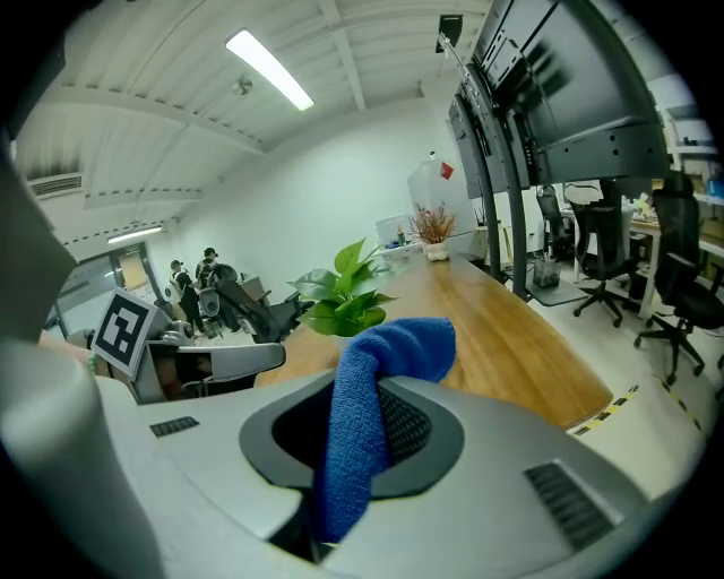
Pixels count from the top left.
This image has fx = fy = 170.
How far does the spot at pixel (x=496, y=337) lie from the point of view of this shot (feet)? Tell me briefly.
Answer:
Looks like 0.8 ft.
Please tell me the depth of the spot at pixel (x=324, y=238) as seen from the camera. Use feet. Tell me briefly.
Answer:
About 7.6 ft.
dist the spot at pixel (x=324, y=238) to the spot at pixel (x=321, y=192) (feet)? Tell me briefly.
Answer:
It comes to 2.1 ft.
